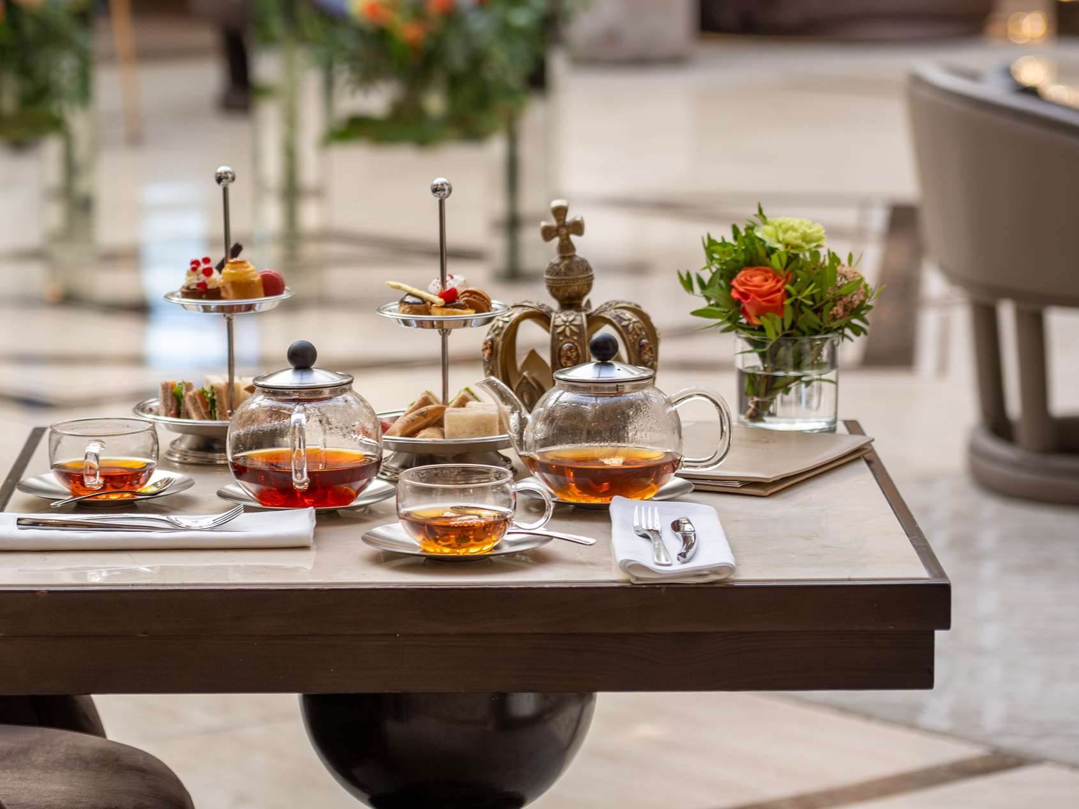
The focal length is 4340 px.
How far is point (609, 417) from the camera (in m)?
3.747
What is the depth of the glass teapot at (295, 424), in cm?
381.5
